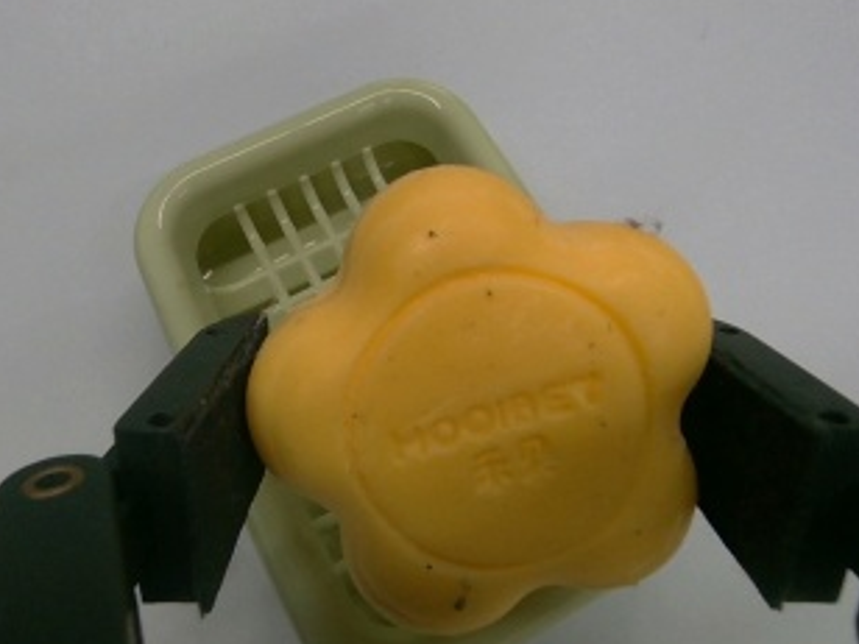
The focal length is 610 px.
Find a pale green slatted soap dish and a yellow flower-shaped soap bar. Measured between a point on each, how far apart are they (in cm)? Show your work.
Pale green slatted soap dish: pixel (249, 216), depth ~ 14.9 cm
Yellow flower-shaped soap bar: pixel (469, 386), depth ~ 7.0 cm
Difference across the image ~ 5.6 cm
Depth difference = 14.9 - 7.0 = 7.9 cm
Straight-line distance = sqrt(difference across the image**2 + depth difference**2) = sqrt(5.6**2 + 7.9**2) = 9.7 cm
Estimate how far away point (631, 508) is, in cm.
7.5
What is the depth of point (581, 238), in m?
0.074
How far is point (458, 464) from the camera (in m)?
0.072
